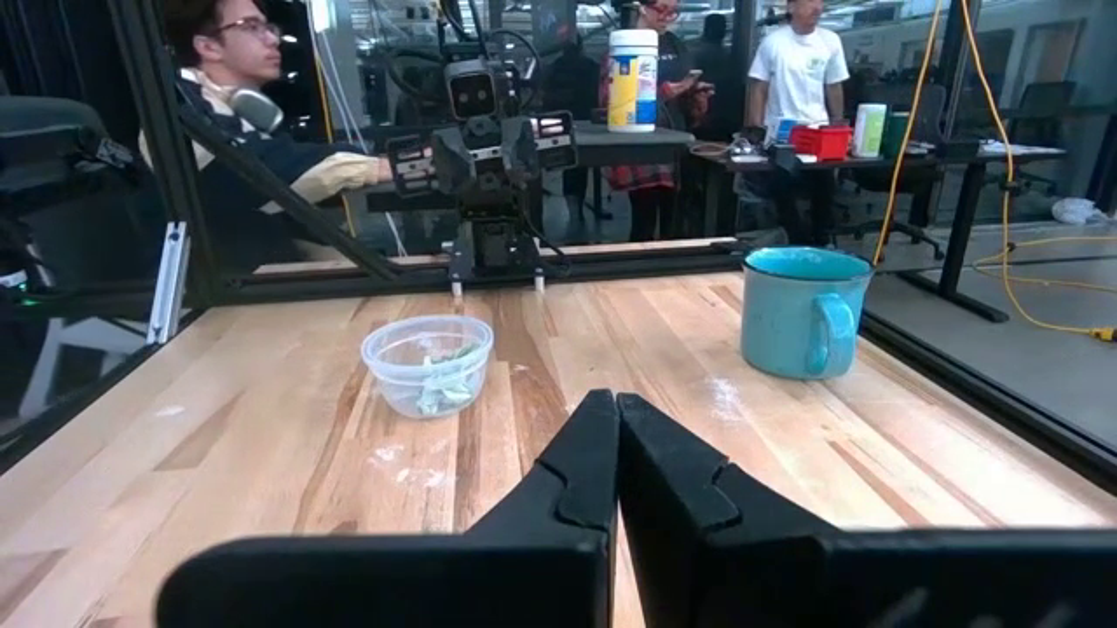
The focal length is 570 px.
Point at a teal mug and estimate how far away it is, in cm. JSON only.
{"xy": [805, 281], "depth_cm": 45.9}
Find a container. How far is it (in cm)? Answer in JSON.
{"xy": [428, 341], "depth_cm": 51.3}
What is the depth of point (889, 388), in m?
0.482
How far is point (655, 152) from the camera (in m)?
1.261
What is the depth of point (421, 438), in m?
0.428
